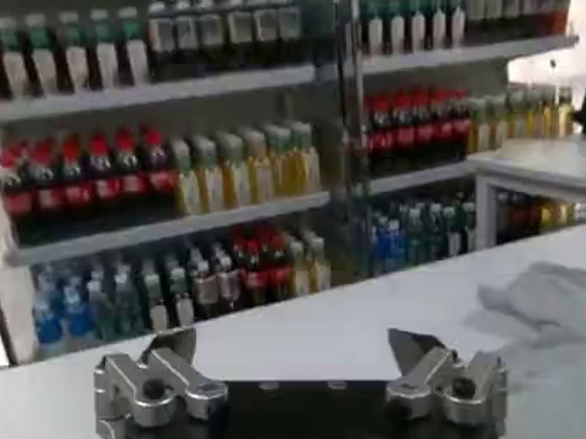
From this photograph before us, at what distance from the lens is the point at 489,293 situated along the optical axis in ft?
1.84

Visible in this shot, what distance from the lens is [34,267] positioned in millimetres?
1363

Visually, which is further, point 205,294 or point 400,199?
point 400,199

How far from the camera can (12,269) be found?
1.15 metres

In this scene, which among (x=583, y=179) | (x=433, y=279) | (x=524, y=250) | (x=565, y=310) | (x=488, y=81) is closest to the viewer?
(x=565, y=310)

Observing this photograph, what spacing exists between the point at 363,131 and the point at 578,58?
4.027ft

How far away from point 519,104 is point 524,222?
0.41m

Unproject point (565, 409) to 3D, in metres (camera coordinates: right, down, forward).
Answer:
(0.212, 0.149, 0.376)

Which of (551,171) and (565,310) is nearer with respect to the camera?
(565,310)

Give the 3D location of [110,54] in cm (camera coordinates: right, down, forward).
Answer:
(-45.8, -41.2, 114.7)

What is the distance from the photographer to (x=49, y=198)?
114.2 centimetres

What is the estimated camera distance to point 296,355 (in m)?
0.48

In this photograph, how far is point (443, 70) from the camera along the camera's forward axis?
6.069ft

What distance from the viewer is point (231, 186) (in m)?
1.31

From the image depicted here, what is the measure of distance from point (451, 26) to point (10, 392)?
4.951ft

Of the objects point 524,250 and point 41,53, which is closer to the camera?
point 524,250

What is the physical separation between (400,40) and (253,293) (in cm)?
87.9

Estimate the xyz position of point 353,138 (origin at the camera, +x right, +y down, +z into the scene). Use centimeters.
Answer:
(15.9, -21.6, 126.9)

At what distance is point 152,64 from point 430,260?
1062 millimetres

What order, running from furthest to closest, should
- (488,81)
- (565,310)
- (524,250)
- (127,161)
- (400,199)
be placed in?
1. (488,81)
2. (400,199)
3. (127,161)
4. (524,250)
5. (565,310)

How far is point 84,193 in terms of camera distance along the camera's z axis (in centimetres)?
116.9

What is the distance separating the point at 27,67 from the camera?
1100mm

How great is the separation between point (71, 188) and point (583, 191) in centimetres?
121.6
